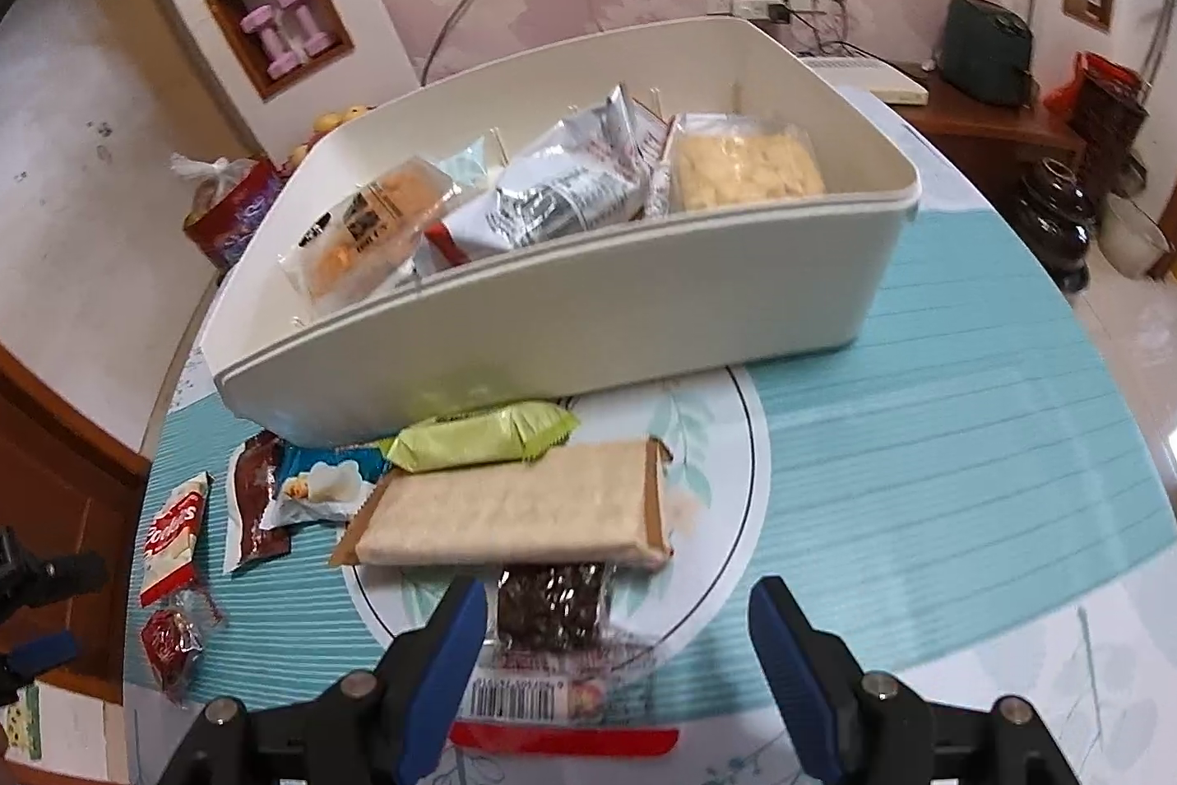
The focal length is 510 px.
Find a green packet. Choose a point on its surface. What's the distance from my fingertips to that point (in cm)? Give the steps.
Where the fingertips would meet: pixel (619, 591), depth ≈ 12.9 cm
Green packet: pixel (525, 429), depth ≈ 17.7 cm
Ahead = object depth − fingertip depth = 17.7 − 12.9 = 4.8 cm
Right of the fingertips ≈ -3.3 cm
Down from the fingertips ≈ -4.4 cm
Distance = √(ahead² + right² + down²) = √(4.8² + (-3.3)² + (-4.4)²) = 7.3 cm
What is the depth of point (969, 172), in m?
0.92
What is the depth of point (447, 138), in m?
0.30
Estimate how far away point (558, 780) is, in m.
0.15
